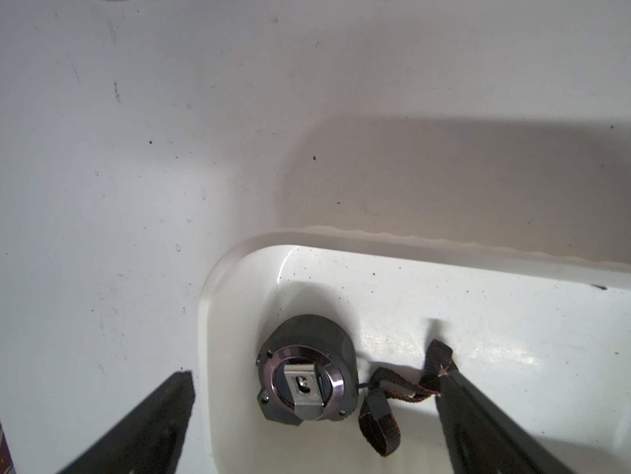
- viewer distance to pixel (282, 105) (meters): 0.164
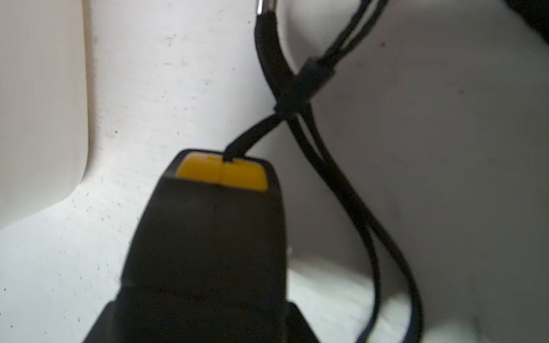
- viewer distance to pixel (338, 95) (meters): 0.106
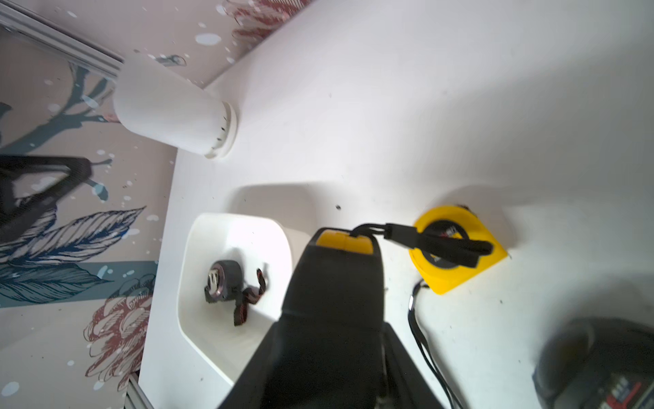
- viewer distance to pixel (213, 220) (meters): 0.359
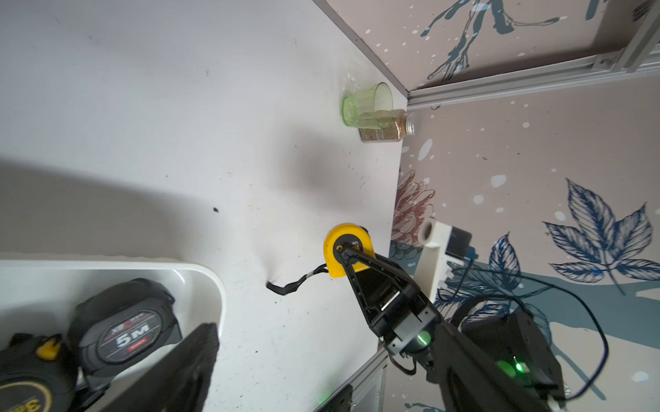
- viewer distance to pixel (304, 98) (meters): 0.377
